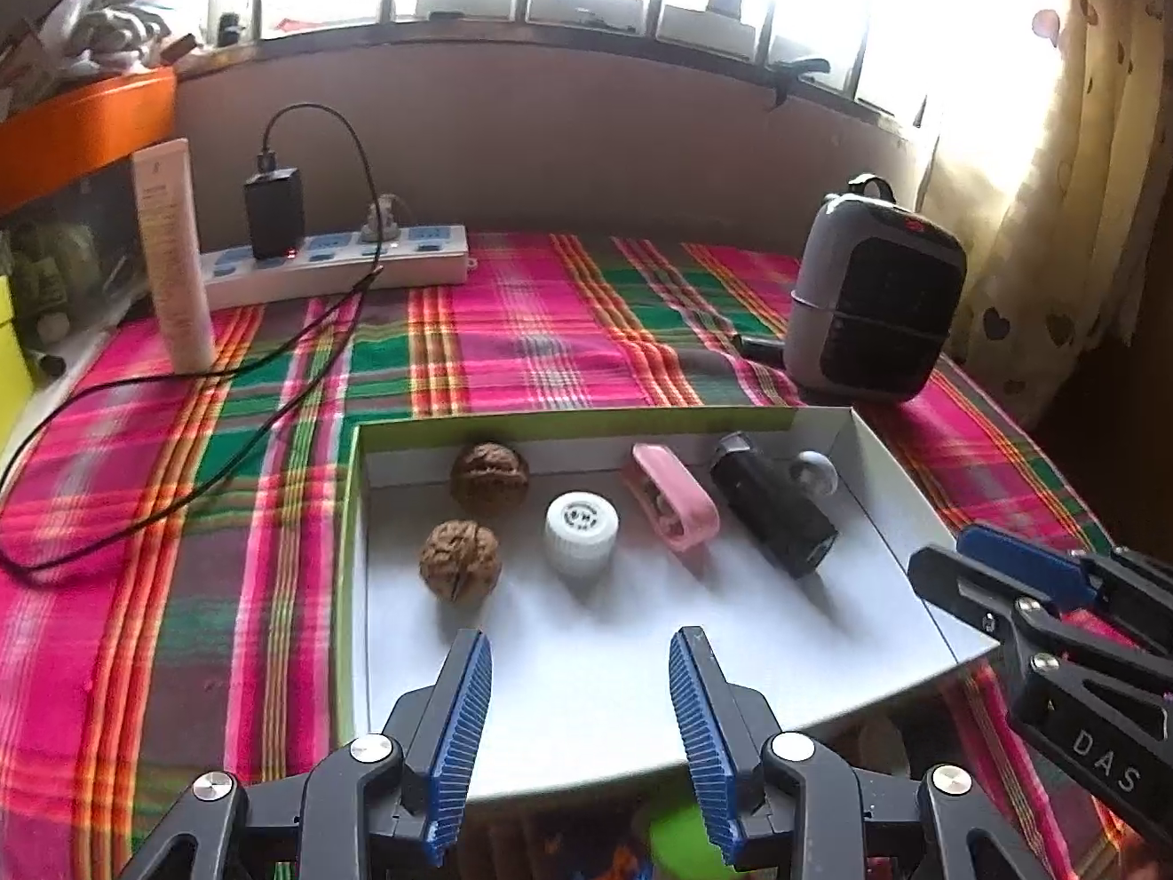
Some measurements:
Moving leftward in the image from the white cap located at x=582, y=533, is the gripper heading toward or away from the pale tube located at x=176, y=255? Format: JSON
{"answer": "toward"}
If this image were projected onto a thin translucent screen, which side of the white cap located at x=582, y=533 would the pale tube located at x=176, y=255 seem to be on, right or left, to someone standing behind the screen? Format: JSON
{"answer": "right"}
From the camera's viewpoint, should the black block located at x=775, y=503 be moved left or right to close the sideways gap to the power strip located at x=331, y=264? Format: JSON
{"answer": "left"}
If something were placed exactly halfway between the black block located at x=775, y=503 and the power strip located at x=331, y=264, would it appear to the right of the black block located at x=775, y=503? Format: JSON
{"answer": "no"}
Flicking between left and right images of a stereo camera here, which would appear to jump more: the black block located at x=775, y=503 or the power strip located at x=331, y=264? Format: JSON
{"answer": "the black block"}
